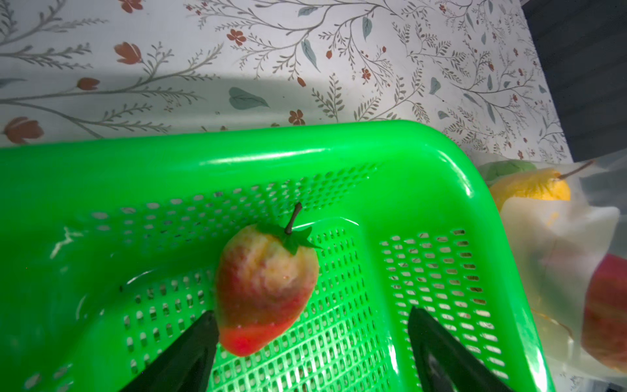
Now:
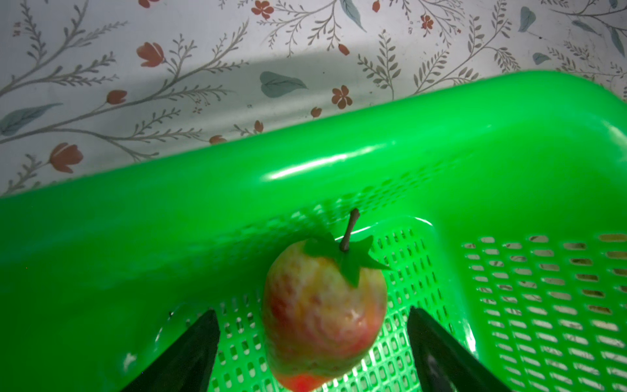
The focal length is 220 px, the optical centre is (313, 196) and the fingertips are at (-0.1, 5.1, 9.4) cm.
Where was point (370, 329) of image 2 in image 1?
[302, 290]
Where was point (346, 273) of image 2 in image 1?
[288, 247]
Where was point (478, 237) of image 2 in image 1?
[390, 236]
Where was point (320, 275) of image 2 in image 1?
[267, 246]
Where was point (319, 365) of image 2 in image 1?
[261, 322]
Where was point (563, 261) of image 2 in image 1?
[436, 250]
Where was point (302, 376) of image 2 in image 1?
[245, 336]
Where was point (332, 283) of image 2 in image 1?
[276, 252]
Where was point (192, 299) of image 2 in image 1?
[146, 274]
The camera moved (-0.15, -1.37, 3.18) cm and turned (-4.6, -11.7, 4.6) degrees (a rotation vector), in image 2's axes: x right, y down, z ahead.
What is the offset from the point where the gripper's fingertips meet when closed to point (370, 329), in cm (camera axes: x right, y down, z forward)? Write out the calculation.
Match in image 1: (302, 290)
Lens distortion: small
Without the rotation = (302, 290) rotated by (4.6, 11.7, -4.6) degrees = (354, 270)
Parallax in y = 270 - 329 = -59 px
Pixels from centre = 270 - 196 = 74 px
Depth = (focal length * move down - pixels from centre * move ahead) / parallax = (220 * (-1.37) - 74 * 3.18) / (-59) = (-301.4 - 235.32) / (-59) = -536.72 / (-59) = 9.1 cm
Right of the camera: about 2.3 cm
Down from the camera: about 5.1 cm
From the fingertips = (right, down, depth) - fingertips = (2.3, 5.1, 9.1) - (-0.1, 5.1, 9.4) = (2.4, 0.0, -0.3) cm
Would the fingertips close on that exact spot? maybe
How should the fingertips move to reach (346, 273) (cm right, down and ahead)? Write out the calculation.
Match in image 1: (288, 247)
Lens distortion: small
Without the rotation = (288, 247) rotated by (4.6, 11.7, -4.6) degrees = (337, 229)
Parallax in y = 229 - 273 = -44 px
Pixels from centre = 229 - 196 = 33 px
Depth = (focal length * move down - pixels from centre * move ahead) / parallax = (220 * (-1.37) - 33 * 3.18) / (-44) = (-301.4 - 104.94) / (-44) = -406.34 / (-44) = 9.2 cm
Right of the camera: about 1.4 cm
Down from the camera: about 3.0 cm
From the fingertips = (right, down, depth) - fingertips = (1.4, 3.0, 9.2) - (-0.1, 5.1, 9.4) = (1.5, -2.1, -0.2) cm
Would the fingertips close on that exact spot? no
